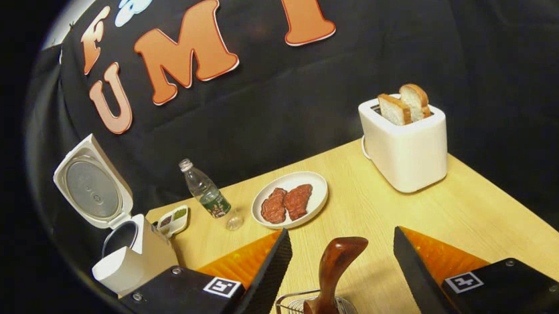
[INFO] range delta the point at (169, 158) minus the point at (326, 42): 24.8 cm.
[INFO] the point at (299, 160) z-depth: 76.7 cm.
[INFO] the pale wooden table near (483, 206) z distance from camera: 22.6 cm.
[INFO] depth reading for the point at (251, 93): 65.2 cm.
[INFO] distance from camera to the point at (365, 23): 50.2 cm.
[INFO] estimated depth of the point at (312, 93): 64.2 cm.
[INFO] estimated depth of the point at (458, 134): 64.3 cm.
